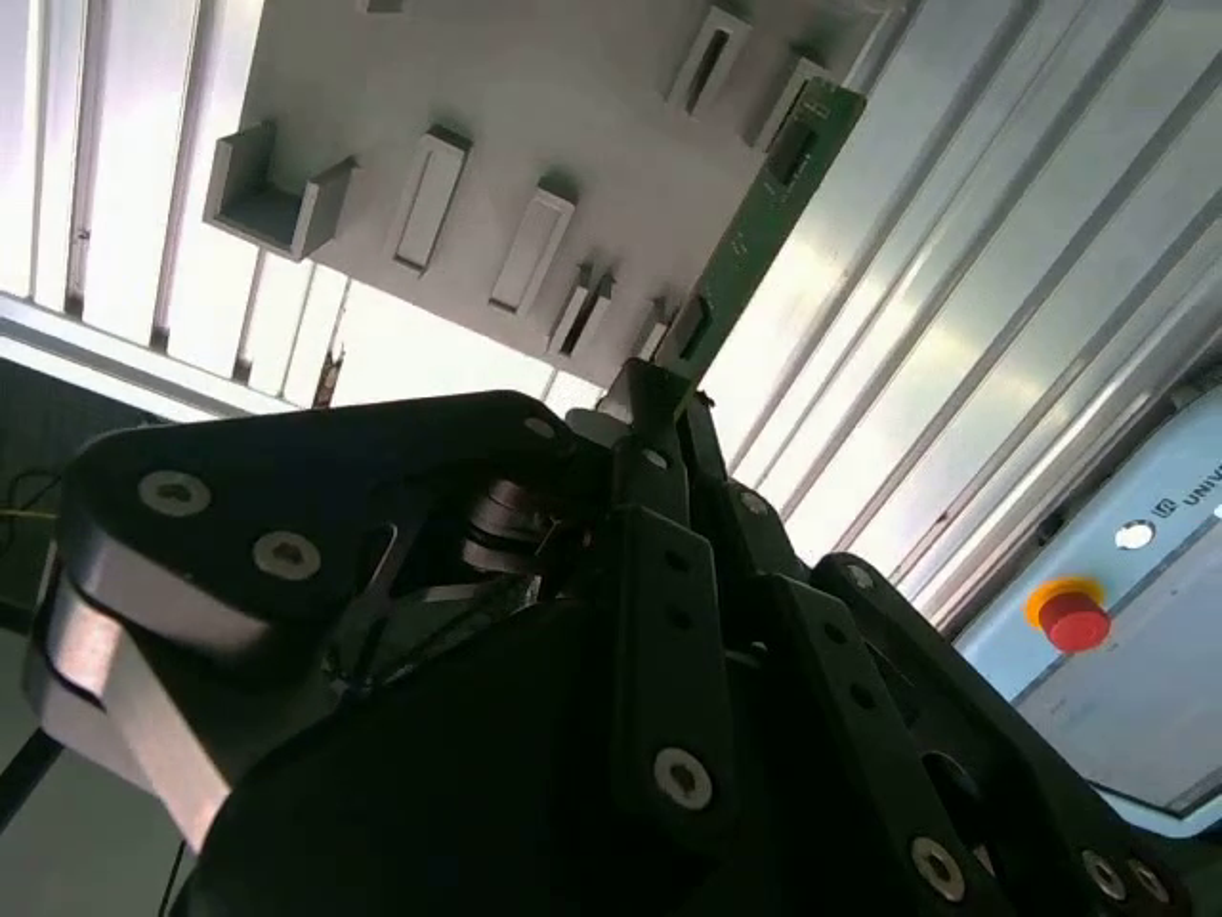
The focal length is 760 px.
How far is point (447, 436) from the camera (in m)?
0.105
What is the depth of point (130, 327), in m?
0.355
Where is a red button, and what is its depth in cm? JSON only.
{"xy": [1075, 625], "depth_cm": 36.2}
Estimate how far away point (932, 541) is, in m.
0.407
